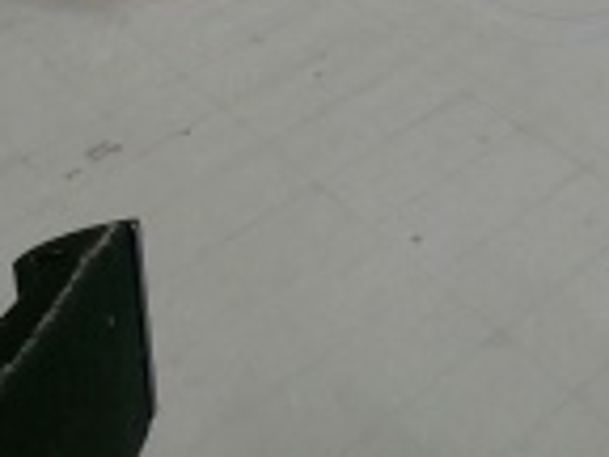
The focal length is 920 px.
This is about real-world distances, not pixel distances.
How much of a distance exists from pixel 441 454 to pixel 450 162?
0.251 feet

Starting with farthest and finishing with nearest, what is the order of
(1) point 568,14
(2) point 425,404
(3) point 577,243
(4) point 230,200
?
(1) point 568,14 > (4) point 230,200 > (3) point 577,243 > (2) point 425,404

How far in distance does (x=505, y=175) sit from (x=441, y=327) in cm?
4.6

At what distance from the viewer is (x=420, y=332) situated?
0.182 m

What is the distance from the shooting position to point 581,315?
17.9 cm

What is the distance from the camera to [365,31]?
0.837ft

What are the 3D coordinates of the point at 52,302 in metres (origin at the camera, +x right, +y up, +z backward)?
(-0.023, -0.007, -0.085)

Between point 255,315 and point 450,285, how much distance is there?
0.040 m

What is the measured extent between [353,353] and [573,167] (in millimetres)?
71

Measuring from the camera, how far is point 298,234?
0.671 feet

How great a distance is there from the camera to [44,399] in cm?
8.0

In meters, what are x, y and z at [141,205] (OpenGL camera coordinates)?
(-0.037, 0.005, -0.218)

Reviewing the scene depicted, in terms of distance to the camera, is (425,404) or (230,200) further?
(230,200)

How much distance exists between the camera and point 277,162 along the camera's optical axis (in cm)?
22.2

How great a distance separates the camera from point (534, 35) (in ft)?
0.803

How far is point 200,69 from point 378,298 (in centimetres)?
9.5

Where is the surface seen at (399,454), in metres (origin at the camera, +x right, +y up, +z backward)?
(0.017, -0.041, -0.164)

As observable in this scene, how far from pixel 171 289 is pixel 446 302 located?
0.191 feet

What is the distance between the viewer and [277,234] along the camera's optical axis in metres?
0.205

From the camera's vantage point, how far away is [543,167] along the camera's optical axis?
20.9cm

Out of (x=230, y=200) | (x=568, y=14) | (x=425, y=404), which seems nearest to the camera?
(x=425, y=404)

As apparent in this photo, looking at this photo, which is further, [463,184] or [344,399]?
[463,184]

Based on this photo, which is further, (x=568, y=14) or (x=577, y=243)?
(x=568, y=14)
